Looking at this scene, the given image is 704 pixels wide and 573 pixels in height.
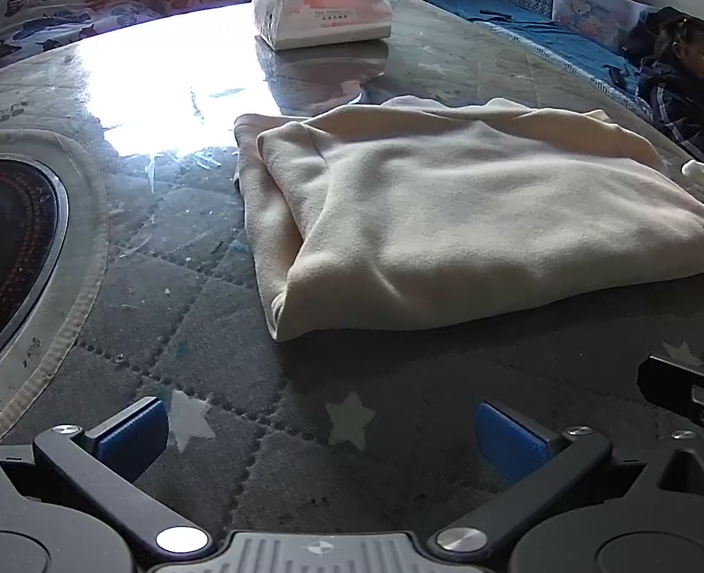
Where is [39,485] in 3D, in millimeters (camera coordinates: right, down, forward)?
(-62, 40, 76)

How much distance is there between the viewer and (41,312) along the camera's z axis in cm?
18.5

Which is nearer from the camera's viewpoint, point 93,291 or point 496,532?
point 496,532

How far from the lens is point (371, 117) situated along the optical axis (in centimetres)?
26.4

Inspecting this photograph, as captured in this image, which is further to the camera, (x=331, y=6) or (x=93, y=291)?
(x=331, y=6)

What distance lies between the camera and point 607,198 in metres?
0.228

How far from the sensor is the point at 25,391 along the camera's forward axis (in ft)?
0.515

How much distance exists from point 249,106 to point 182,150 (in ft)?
0.228

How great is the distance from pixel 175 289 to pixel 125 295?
24 mm

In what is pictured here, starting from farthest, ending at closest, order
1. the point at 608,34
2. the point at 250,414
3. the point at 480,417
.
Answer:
the point at 608,34 → the point at 250,414 → the point at 480,417

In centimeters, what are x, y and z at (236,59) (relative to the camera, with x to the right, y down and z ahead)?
(-10.1, -20.2, 38.4)

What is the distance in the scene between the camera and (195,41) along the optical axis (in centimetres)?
42.0

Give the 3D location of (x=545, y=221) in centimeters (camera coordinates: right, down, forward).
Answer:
(9.2, -3.1, 21.4)

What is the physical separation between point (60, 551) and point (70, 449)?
34mm

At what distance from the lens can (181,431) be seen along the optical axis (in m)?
0.158

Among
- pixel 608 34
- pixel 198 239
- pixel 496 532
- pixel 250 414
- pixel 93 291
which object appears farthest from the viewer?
pixel 608 34

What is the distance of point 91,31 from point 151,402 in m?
1.551

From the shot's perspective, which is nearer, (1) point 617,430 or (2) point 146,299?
(1) point 617,430

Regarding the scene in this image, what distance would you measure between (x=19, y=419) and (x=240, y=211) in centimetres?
14.7

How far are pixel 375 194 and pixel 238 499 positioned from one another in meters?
0.141

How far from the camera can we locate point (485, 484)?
0.153 m

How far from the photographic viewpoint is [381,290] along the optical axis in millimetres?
174

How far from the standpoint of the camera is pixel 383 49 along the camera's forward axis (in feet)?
1.366
